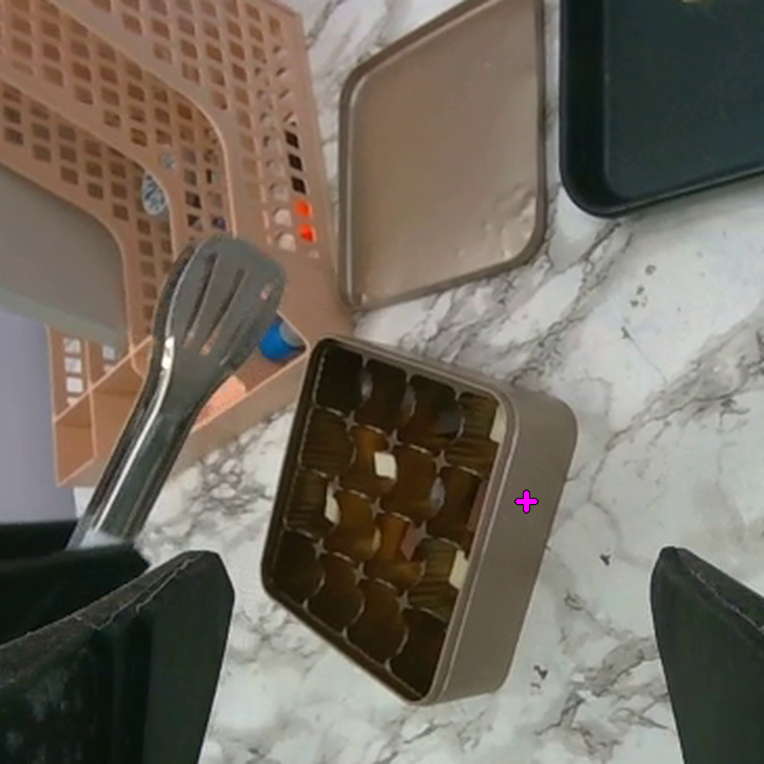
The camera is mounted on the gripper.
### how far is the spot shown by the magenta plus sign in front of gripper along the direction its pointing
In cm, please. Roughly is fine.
about 19 cm

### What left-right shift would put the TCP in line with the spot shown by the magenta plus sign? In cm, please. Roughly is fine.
right by 4 cm

